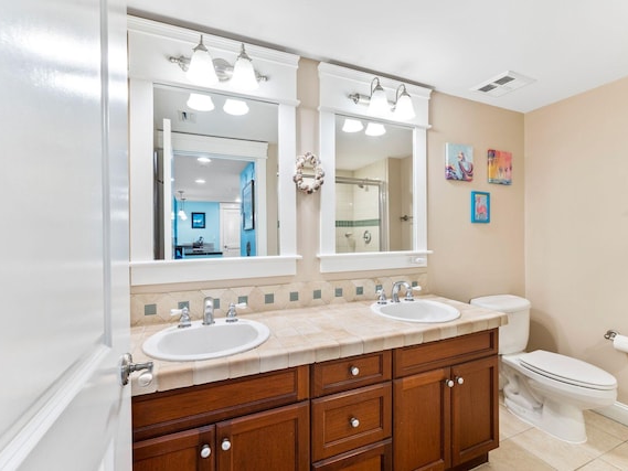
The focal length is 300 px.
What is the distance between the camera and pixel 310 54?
1741 mm

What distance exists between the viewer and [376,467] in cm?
127

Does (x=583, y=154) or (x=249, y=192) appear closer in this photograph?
(x=249, y=192)

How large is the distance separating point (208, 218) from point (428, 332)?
1.25 meters

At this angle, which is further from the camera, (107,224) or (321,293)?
(321,293)

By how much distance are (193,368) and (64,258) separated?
2.29ft

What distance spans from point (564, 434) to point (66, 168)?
2.65 m

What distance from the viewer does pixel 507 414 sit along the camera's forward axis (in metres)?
2.04

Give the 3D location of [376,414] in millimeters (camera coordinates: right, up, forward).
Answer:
(271, -765, 1257)

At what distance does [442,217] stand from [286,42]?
5.04 feet

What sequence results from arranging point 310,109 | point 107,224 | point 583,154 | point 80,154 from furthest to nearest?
point 583,154
point 310,109
point 107,224
point 80,154

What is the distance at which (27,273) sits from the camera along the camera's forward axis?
319 millimetres

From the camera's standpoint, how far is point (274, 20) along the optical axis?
4.82 ft

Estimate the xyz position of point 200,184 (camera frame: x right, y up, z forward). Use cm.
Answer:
(-61, 27, 159)

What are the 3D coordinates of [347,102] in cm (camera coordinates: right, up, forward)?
(21, 84, 186)

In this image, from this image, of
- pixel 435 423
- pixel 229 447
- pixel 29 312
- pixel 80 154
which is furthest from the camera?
pixel 435 423

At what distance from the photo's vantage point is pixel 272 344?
1161 mm

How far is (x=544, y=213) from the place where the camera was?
238cm

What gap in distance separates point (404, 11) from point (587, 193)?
1897 mm

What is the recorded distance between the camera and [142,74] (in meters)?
1.45

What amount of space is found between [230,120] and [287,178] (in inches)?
17.2

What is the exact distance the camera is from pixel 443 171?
2.16 m

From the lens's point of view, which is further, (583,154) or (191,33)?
(583,154)
